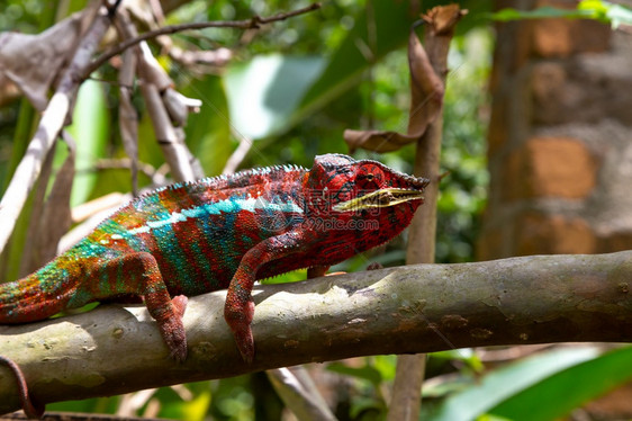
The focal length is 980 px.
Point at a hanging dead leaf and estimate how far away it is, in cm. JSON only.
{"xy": [418, 106], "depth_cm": 41.0}
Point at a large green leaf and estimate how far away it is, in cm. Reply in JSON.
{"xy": [268, 91], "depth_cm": 66.5}
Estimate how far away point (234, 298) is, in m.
0.335
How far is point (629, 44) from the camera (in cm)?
65.1
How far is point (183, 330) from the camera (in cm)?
33.5
